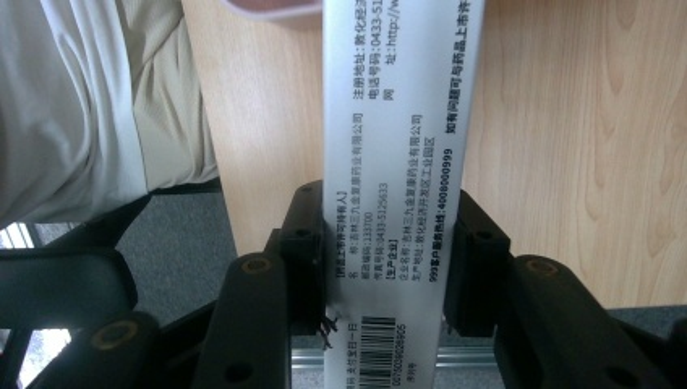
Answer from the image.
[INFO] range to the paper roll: not visible
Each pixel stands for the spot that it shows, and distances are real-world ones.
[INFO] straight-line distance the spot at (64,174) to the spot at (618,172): 51.3 cm
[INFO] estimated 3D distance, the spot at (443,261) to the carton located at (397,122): 3.4 cm
